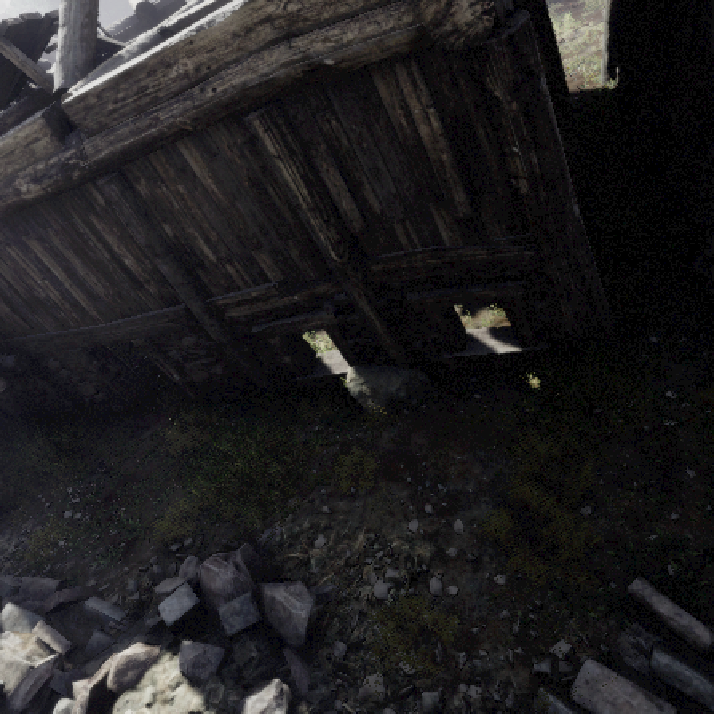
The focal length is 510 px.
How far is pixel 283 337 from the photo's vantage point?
761 cm

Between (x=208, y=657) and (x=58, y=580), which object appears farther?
(x=58, y=580)

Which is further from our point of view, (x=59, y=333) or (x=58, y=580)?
(x=59, y=333)

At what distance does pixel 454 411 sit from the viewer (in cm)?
690

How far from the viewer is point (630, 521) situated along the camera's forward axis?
5287 millimetres

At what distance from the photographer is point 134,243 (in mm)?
6837

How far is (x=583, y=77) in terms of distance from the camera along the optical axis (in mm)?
13375

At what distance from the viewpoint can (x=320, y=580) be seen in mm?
5962

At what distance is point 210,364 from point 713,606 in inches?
279

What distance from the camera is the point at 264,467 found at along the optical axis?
23.8 ft

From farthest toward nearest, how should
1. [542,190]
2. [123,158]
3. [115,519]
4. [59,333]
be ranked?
[59,333], [115,519], [123,158], [542,190]

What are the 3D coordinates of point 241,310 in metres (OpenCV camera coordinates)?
(-1.65, -0.68, 7.31)

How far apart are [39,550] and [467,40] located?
362 inches

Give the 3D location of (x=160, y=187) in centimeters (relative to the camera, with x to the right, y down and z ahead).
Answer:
(-238, -206, 610)

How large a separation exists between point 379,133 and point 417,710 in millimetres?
5447

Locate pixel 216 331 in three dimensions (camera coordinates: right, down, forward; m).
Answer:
(-2.10, -0.39, 7.61)

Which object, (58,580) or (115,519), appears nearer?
(58,580)

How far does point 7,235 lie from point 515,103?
7.16 meters

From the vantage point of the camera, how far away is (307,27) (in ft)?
14.5

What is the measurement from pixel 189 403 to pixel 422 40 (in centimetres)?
749

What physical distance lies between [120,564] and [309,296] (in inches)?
184

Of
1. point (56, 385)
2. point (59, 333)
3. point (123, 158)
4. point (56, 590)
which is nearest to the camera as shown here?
point (123, 158)

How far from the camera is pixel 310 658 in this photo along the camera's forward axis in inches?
212
